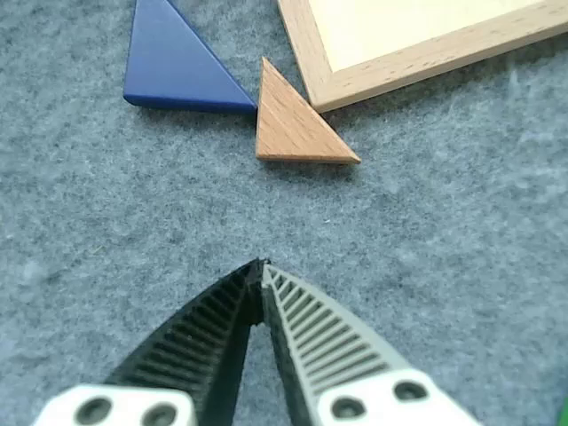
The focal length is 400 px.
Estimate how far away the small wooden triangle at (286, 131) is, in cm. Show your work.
Actual size ≈ 2.3 cm
Edges: (260, 157), (312, 108)
Size in the image = √((312 − 260)² + (157 − 108)²) = 71 px
Depth = focal length × actual size ÷ size in the image = 400 × 2.3 ÷ 71 = 13.0 cm
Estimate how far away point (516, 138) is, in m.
0.129
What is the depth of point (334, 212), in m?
0.135
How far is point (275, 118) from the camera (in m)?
0.131
